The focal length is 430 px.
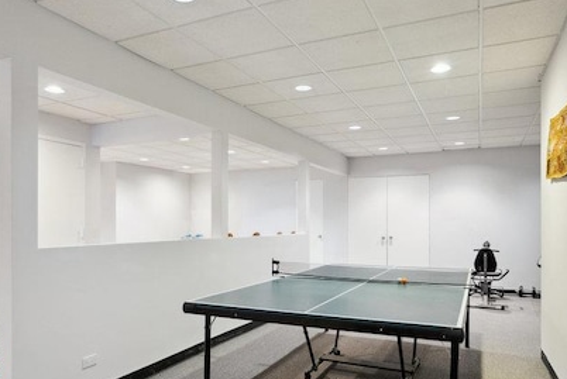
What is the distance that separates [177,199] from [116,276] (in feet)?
23.1

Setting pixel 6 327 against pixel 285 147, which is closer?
pixel 6 327

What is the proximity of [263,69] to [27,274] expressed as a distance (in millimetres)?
2402

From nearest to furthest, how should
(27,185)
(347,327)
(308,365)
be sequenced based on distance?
(347,327) < (27,185) < (308,365)

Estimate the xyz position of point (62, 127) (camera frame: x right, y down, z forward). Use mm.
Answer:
(-2630, -734, 5116)

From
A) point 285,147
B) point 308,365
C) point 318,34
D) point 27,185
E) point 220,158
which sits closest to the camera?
point 27,185

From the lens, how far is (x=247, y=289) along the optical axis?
3.09 m

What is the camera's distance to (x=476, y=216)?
308 inches

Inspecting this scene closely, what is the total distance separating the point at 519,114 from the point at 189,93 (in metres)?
4.06

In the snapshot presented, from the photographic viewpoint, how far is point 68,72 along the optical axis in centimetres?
288

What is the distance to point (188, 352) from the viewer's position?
3955mm

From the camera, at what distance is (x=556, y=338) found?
3195 millimetres

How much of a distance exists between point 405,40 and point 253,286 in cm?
216

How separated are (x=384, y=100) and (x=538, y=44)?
1696 mm

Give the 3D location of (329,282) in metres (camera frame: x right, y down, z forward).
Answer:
(0.39, 0.79, 3.54)

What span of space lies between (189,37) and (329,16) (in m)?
1.03

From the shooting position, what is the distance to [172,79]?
3863 millimetres

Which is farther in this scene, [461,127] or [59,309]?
[461,127]

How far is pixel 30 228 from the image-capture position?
8.42ft

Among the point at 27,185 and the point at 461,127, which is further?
the point at 461,127

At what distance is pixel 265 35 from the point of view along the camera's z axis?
10.2 ft

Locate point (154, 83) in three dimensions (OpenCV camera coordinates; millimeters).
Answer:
(-1090, -890, 3637)

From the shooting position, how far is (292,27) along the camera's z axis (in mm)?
2969
